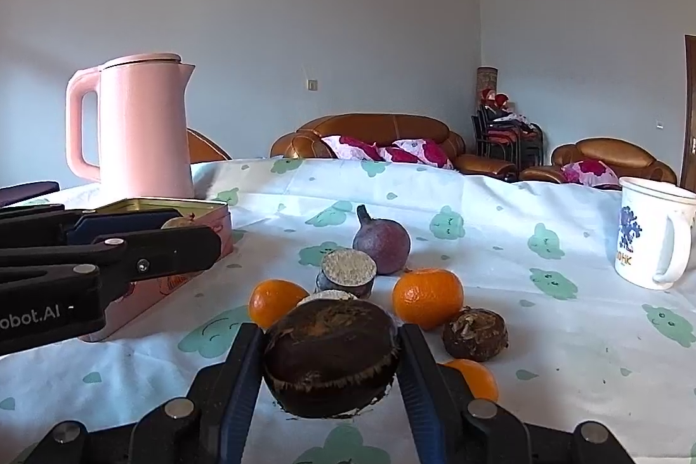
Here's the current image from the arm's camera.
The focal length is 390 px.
**Question:** i need to know: does the dark brown round fruit at 475,335 go farther from the camera or closer to the camera when it's moved to the purple fruit at 384,240?
**Answer:** farther

**Question:** Compared with the white mug, is the orange at 426,295 on the right or the left in the picture?
**Answer:** left

**Question:** The white mug stays put; if you carried the purple fruit at 384,240 there, would you move it right or left across the image?
**Answer:** right

**Question:** Looking from the white mug in the image, is the dark brown round fruit at 475,335 up or down?
**Answer:** down

